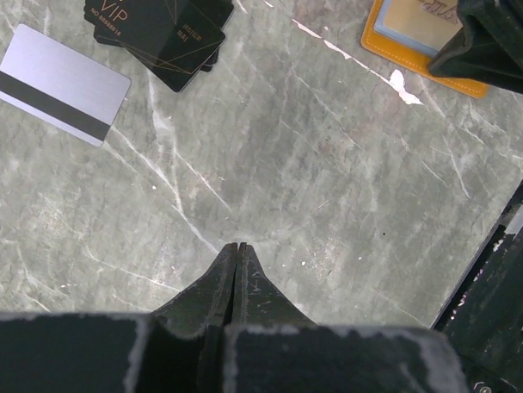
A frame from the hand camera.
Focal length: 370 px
Query: I'd like to know the width of the silver-grey credit card located at (58,84). Give it in centimetres.
Result: Close to 5.3 cm.
